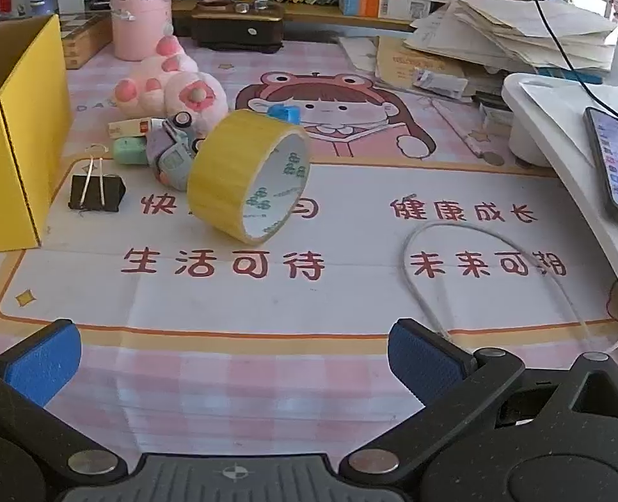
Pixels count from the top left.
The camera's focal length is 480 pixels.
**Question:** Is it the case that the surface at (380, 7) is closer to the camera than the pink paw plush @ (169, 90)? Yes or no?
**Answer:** no

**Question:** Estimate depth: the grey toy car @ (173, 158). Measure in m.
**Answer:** 0.339

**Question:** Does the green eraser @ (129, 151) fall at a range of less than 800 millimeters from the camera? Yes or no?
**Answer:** yes

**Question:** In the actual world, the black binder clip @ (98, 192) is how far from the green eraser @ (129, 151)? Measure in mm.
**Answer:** 53

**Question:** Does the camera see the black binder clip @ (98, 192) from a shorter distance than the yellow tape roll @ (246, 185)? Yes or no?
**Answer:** no

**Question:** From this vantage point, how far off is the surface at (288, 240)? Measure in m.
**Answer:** 0.334

